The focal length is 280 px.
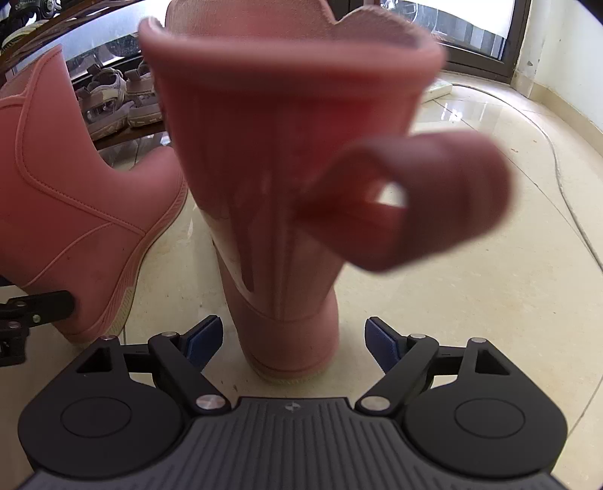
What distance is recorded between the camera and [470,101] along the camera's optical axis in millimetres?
558

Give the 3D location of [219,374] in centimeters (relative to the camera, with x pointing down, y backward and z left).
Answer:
(8.4, -17.9, 5.5)

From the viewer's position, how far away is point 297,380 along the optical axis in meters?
0.173

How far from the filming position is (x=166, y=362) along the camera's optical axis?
71 mm

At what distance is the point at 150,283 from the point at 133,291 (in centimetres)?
1.8

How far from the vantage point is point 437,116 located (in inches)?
17.99

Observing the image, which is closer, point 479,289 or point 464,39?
point 479,289

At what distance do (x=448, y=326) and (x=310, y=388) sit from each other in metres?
0.125

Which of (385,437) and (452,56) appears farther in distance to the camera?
(452,56)

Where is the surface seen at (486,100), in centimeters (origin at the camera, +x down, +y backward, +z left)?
(-45.0, -59.7, -55.1)

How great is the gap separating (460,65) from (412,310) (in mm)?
1022

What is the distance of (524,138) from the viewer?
47.1 cm

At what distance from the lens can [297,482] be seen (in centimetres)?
3.4

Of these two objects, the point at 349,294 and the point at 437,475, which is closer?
the point at 437,475

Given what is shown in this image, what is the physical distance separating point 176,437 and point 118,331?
19.7cm

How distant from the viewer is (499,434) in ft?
0.121

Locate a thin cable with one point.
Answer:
[558, 170]

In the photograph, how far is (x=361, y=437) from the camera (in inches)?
1.75
